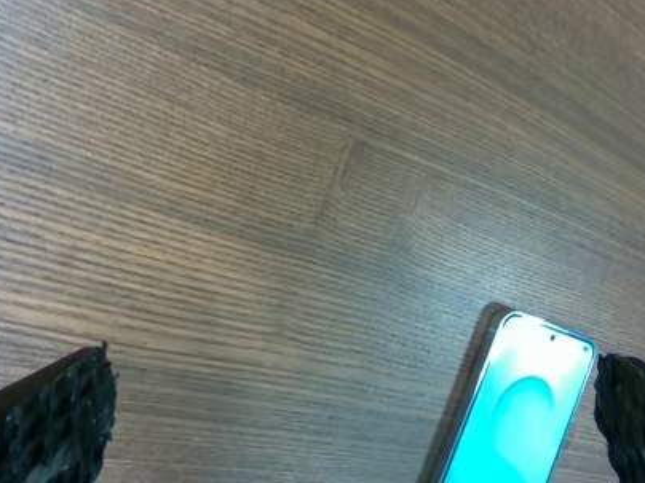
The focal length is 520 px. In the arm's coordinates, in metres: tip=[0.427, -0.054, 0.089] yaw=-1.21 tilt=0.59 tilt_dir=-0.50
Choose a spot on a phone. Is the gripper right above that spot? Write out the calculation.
Phone: at (524, 416)
Spot straight below the gripper: (232, 268)
Gap right in the image: about 0.139 m
Gap up in the image: about -0.085 m
Image right, in the arm's axes = (cos(yaw), sin(yaw)) = (cos(-1.21), sin(-1.21)) = (0.353, -0.936)
Image up, in the arm's axes = (-sin(yaw), cos(yaw)) = (0.936, 0.353)
Move = gap right * image right + gap up * image up = 0.139 * (0.353, -0.936) + (-0.085) * (0.936, 0.353) = (-0.030, -0.160) m
New position = tip + move = (0.427, -0.054) + (-0.030, -0.160) = (0.397, -0.214) m
Length of the move = sqrt((-0.030)^2 + (-0.160)^2) = 0.163 m
Lined up (within 0.02 m)? 0.163 >= 0.02, so no
